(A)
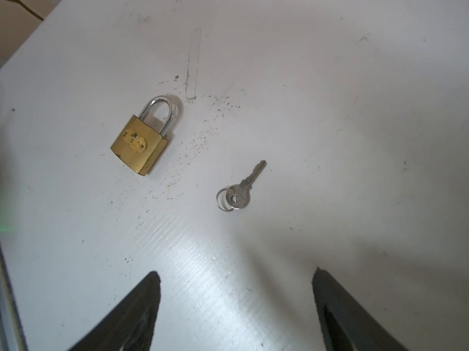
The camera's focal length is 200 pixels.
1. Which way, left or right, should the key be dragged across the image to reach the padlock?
left
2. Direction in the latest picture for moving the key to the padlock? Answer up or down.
up
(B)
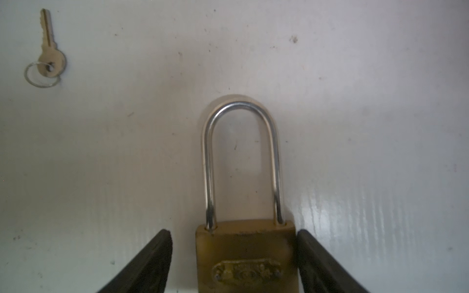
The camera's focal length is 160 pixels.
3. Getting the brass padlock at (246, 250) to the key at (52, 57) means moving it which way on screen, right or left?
left
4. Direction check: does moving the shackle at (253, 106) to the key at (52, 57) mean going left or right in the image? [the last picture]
left
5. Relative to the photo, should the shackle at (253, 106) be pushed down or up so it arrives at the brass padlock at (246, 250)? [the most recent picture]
down
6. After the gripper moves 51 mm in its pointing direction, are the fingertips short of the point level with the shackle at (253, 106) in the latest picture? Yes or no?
no
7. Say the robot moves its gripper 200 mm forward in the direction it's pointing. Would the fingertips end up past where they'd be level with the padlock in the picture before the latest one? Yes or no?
yes
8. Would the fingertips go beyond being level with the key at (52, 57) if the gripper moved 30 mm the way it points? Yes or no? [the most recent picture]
no
